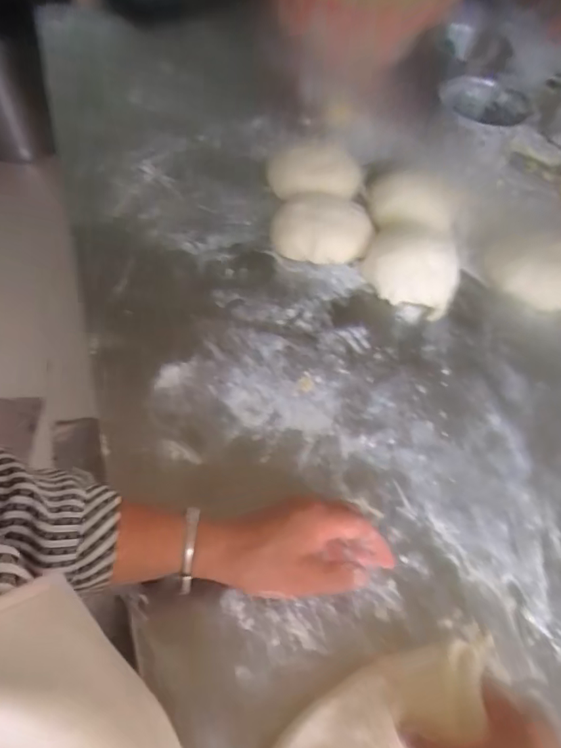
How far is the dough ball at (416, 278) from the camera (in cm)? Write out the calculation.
Opposite edges: (366, 251), (458, 285)
Physical size ≈ 12.9 cm
Size in the image = √((458 − 366)² + (285 − 251)²) = 98 px
Focal length ≈ 490 px
Depth = focal length × physical size / size in the image = 490 × 12.9 / 98 = 64.5 cm
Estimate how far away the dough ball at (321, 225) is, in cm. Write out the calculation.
Opposite edges: (270, 229), (373, 229)
Physical size ≈ 14.1 cm
Size in the image = 373 − 270 = 103 px
Depth = focal length × physical size / size in the image = 490 × 14.1 / 103 = 67.1 cm
